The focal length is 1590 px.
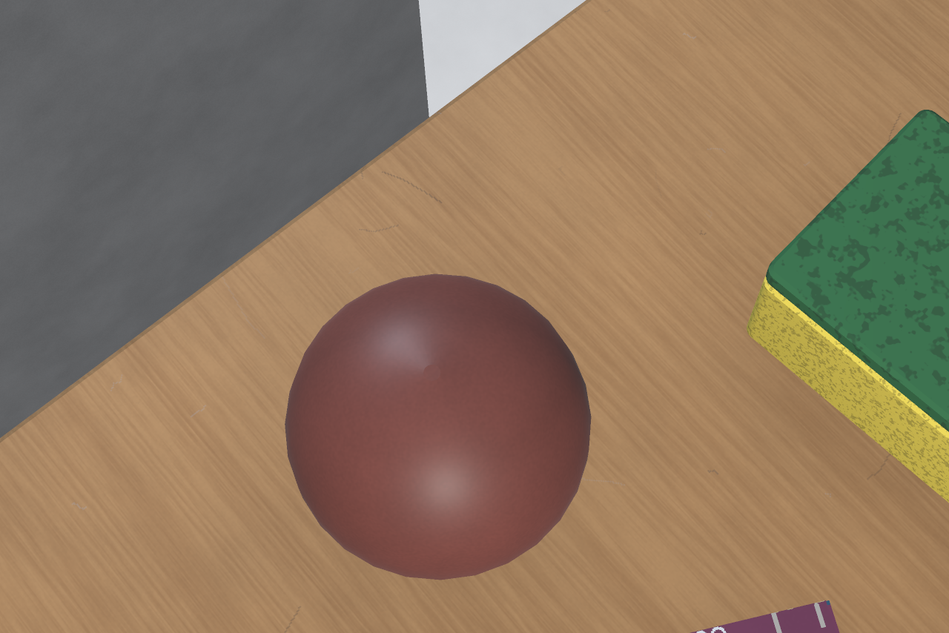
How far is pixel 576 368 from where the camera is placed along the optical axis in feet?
1.119

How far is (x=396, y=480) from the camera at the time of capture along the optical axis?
1.042 ft

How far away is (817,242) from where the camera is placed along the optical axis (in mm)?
359

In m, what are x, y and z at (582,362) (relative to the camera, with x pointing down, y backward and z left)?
(0.011, -0.390, -0.026)

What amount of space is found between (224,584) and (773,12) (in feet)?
0.682

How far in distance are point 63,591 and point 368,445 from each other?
3.88 inches

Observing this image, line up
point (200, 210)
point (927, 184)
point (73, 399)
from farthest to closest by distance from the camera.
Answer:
point (200, 210), point (73, 399), point (927, 184)

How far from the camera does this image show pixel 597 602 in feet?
1.204

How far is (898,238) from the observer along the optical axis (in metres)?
0.359

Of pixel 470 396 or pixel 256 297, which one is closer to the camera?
pixel 470 396

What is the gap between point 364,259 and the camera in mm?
402

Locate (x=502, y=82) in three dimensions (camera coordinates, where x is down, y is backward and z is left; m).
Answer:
(-0.062, -0.420, -0.007)

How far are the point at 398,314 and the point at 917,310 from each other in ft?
0.381

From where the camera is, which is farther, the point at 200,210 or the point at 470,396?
the point at 200,210

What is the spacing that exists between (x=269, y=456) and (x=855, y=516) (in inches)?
5.49

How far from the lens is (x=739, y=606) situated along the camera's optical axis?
0.366m

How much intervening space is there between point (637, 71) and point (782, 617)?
0.150 meters

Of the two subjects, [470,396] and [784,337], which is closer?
[470,396]

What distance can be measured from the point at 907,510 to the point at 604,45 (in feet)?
0.474

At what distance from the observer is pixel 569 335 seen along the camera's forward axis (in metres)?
0.393

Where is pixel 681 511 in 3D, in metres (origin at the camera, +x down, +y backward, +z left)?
(0.046, -0.375, -0.049)

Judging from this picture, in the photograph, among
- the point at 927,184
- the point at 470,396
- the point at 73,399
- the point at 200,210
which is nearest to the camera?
the point at 470,396

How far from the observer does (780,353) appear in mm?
383
